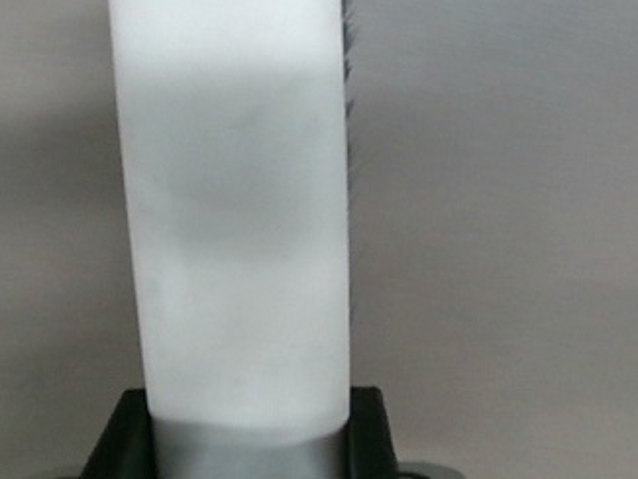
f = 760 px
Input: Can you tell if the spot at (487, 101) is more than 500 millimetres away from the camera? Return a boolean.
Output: False
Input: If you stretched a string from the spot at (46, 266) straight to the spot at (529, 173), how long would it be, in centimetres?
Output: 14 centimetres.
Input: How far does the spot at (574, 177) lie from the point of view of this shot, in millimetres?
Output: 211 millimetres.
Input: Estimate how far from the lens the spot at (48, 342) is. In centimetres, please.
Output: 22 centimetres.
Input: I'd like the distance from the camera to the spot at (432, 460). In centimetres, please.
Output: 23 centimetres.
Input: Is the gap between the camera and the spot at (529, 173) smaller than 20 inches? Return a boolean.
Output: True
